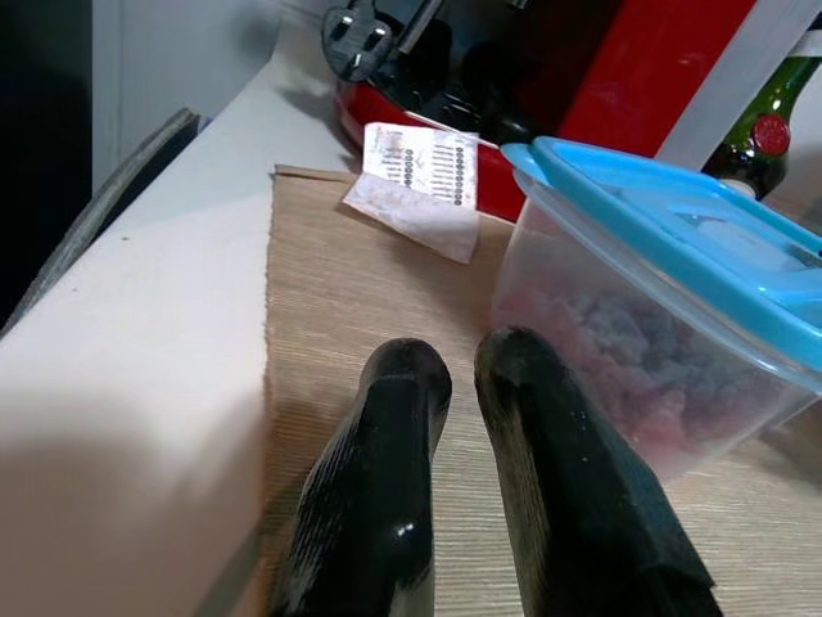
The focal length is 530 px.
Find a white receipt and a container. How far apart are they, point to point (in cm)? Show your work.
White receipt: pixel (432, 161), depth ≈ 31.6 cm
Container: pixel (669, 286), depth ≈ 14.9 cm
Offset in the image plane ≈ 10.3 cm
Depth offset = 31.6 − 14.9 = 16.7 cm
Total distance = √(offset in the image plane² + depth offset²) = √(10.3² + 16.7²) = 19.6 cm
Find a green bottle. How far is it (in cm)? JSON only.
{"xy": [749, 161], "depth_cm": 45.4}
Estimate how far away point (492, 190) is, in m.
0.33
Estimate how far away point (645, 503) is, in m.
0.06
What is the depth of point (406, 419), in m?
0.07
